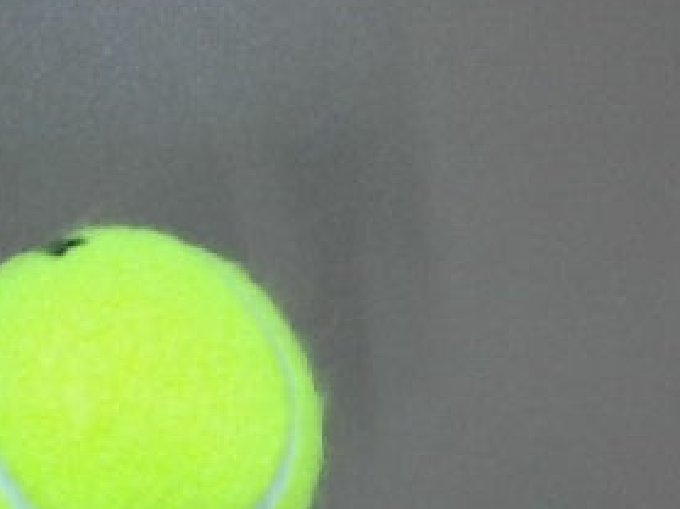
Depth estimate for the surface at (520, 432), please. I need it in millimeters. 235mm.
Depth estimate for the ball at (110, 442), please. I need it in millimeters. 152mm.
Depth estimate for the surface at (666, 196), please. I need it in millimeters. 250mm.
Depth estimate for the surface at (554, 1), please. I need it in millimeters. 249mm.
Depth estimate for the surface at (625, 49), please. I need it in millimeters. 252mm.
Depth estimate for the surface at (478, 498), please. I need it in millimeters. 231mm.
